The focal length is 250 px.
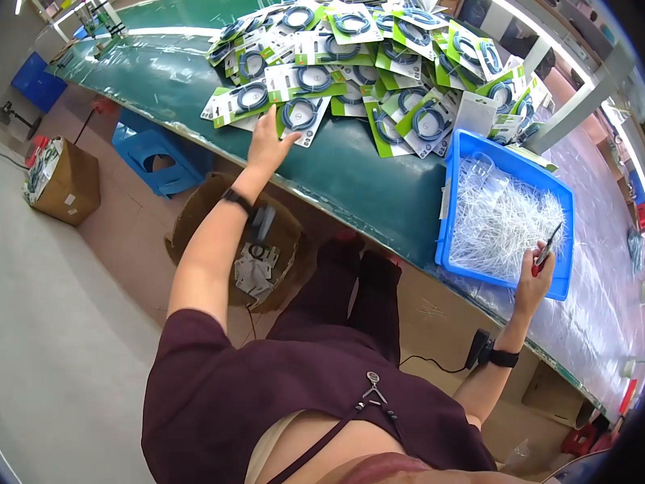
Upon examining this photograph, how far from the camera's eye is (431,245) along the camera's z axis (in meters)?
0.475

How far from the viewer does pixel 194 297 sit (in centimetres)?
28.8

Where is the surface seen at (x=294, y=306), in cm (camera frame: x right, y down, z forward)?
(-7.3, 17.6, 65.5)

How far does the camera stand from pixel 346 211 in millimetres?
488

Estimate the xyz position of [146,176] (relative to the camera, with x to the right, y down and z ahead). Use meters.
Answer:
(-0.885, -0.331, 0.991)

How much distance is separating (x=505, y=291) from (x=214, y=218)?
622 mm

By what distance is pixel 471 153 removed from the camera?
46.2 centimetres

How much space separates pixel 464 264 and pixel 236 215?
451 millimetres

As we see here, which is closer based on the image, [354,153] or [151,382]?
[151,382]

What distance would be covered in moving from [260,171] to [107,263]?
142.0cm

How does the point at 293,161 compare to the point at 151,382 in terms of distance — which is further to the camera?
the point at 293,161

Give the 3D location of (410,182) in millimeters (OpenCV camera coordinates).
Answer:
(194, -127, 504)

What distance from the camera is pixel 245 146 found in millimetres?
515

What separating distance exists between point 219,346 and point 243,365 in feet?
0.109

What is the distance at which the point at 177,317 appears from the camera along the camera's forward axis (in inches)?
9.61

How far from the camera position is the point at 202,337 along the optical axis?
0.220 metres

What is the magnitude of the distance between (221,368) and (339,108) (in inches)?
21.77

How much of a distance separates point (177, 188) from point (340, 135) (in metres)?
0.978

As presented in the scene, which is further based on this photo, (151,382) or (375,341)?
(375,341)

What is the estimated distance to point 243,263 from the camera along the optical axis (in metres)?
1.113

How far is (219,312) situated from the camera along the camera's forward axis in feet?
1.066
